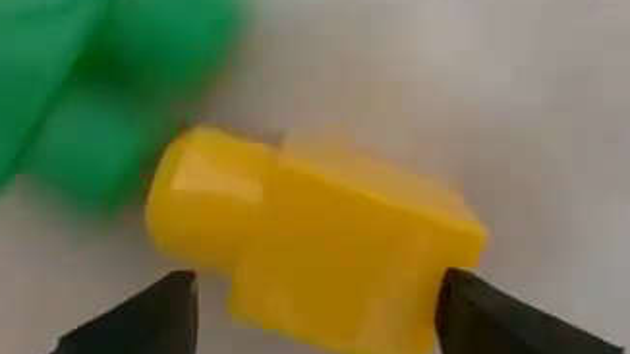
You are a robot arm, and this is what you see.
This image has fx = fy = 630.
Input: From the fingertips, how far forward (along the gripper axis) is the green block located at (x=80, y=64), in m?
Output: That'd be 0.014 m.
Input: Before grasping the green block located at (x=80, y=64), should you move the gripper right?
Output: no
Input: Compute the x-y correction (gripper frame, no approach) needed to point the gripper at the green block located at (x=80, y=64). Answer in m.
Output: Move the gripper 0.043 m to the left and 0.037 m up.
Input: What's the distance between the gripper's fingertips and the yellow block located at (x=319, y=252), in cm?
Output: About 0.8 cm.
